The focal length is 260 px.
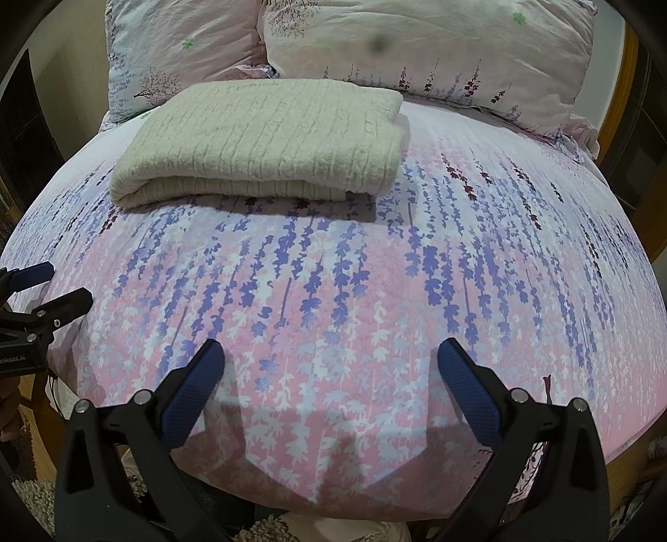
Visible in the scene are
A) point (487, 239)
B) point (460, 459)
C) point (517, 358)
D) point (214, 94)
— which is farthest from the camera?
point (214, 94)

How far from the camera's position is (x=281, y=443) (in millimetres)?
92

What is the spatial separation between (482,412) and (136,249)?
0.217m

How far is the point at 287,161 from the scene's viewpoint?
136 mm

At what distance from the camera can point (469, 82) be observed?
0.836 feet

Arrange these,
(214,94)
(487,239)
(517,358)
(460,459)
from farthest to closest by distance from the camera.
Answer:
(214,94) > (487,239) > (517,358) > (460,459)

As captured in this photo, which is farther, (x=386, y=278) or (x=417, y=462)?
(x=386, y=278)

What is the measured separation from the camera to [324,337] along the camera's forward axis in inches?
4.72

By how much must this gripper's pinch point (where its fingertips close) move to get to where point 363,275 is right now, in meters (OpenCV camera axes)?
(0.016, -0.035, 0.010)

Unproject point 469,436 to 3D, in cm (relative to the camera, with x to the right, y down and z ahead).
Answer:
(6.5, 7.8, 9.0)

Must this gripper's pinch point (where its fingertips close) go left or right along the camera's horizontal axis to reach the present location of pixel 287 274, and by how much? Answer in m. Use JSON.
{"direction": "left", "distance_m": 0.026}

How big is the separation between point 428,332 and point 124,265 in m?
0.198

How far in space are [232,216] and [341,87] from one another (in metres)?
0.164

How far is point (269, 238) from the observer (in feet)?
0.506

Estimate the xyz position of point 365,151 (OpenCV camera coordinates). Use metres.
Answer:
(0.019, -0.069, 0.134)

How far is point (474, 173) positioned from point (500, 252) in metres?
0.097

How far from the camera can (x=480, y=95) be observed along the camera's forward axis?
0.275 metres

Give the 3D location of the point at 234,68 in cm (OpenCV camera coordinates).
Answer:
(-17.5, -36.3, 32.2)

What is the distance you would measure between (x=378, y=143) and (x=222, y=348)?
140 mm

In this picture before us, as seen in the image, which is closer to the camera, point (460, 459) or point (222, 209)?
point (460, 459)

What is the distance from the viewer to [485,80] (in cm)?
24.2

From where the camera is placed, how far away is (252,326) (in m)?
0.123

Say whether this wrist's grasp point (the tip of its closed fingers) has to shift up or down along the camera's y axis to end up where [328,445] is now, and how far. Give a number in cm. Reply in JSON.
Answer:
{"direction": "down", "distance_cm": 3.7}

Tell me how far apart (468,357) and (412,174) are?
15.7 centimetres

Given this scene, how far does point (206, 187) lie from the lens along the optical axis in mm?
158

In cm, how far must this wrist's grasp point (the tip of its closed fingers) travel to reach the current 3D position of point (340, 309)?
1.8
